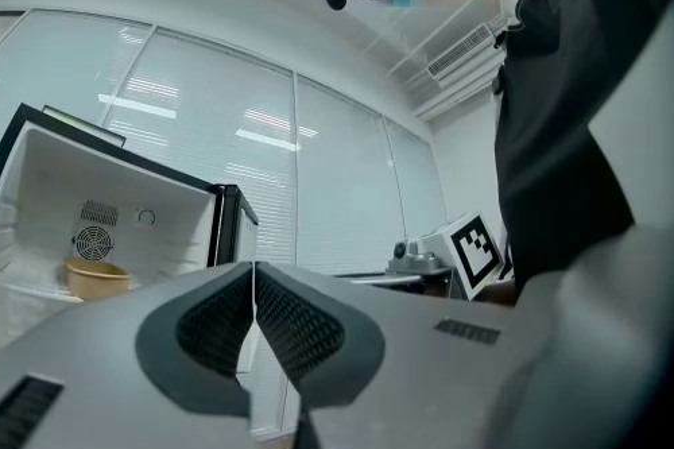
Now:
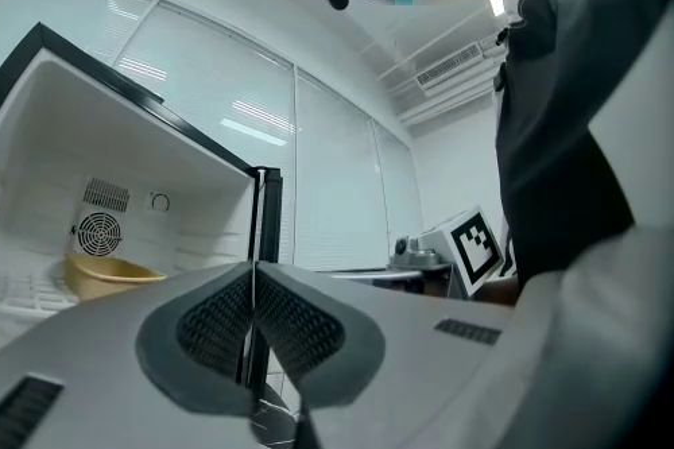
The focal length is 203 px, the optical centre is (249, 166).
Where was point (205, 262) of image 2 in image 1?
[178, 267]
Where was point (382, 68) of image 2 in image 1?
[391, 62]
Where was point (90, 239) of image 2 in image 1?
[86, 247]
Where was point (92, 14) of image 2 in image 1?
[96, 48]
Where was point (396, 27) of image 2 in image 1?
[400, 19]
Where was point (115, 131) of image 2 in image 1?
[89, 166]
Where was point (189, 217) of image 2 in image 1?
[169, 229]
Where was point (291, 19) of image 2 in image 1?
[290, 25]
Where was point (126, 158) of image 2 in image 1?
[107, 183]
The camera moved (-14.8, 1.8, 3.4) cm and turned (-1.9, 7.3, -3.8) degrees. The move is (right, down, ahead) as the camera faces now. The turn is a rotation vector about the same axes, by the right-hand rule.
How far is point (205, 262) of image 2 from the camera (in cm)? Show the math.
Match in image 1: (178, 267)
Lens distortion: too large to triangulate
Estimated depth ≈ 38.3 cm
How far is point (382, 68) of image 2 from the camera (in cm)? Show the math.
Match in image 1: (391, 62)
Lens distortion: too large to triangulate
Estimated depth ≈ 239.2 cm
